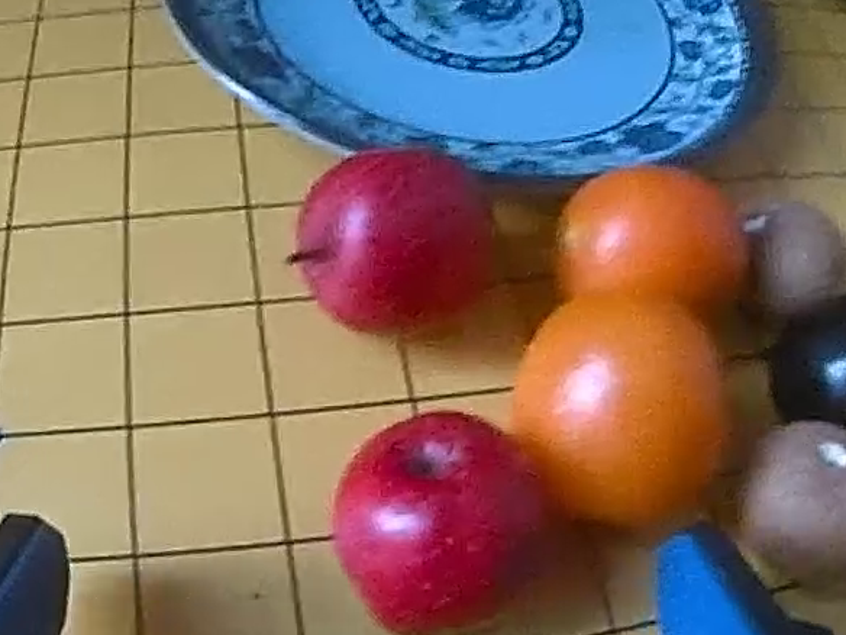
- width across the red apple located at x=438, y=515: 0.03 metres.
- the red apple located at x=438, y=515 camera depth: 0.11 metres.
